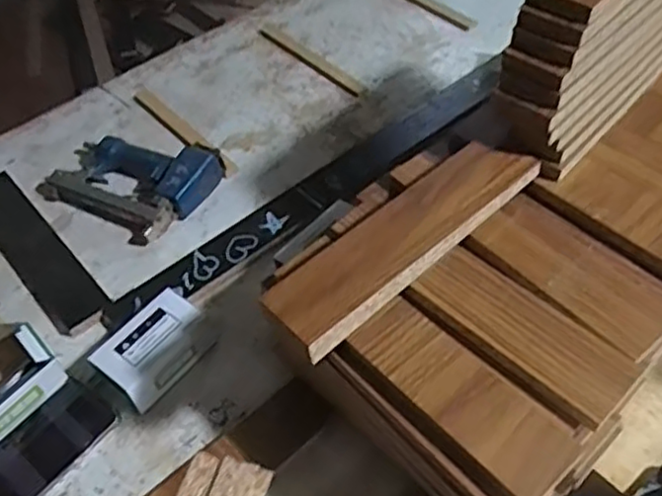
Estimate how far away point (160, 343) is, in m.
0.681
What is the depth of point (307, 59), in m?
1.054
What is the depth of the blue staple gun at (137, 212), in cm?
88.0
